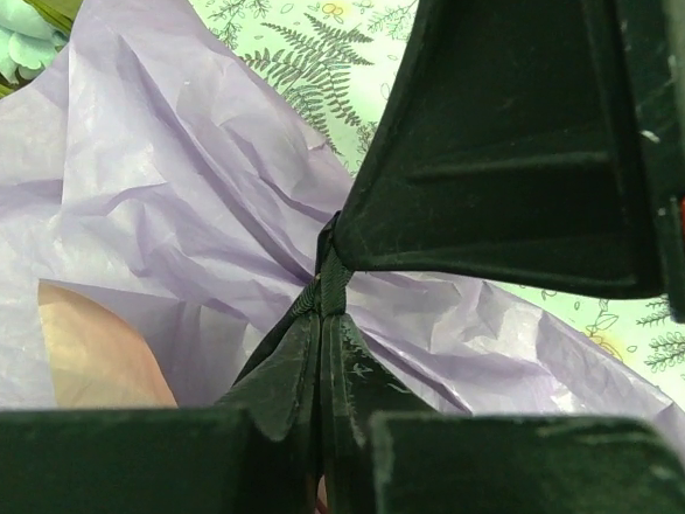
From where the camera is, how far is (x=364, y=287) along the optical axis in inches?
6.40

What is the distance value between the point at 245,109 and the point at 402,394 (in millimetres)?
154

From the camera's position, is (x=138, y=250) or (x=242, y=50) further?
(x=242, y=50)

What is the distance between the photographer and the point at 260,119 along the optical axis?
0.662ft

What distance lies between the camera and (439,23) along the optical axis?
90 millimetres

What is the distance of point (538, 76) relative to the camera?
0.285 ft

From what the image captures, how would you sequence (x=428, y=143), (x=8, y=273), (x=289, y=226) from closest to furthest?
1. (x=428, y=143)
2. (x=289, y=226)
3. (x=8, y=273)

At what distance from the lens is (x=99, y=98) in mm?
215

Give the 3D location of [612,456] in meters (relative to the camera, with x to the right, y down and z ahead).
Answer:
(0.017, 0.012, 0.031)

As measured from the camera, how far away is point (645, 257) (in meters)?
0.078

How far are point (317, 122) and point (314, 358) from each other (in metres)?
0.205

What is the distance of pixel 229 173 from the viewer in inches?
7.60

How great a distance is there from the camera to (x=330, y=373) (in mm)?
94

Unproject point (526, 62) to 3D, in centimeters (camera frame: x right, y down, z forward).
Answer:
(3.2, -3.4, 8.7)

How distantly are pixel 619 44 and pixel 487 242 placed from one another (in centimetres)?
4.9

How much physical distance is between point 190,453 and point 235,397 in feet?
0.171

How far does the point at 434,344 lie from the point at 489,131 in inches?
3.26

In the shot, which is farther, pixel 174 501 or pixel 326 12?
pixel 326 12

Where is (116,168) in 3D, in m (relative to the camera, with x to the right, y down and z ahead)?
(-0.097, -0.038, 0.212)

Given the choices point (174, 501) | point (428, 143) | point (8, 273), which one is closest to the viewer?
point (174, 501)

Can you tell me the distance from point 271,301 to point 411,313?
0.049 m

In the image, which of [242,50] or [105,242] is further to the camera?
[242,50]

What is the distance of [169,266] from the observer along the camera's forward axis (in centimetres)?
18.9
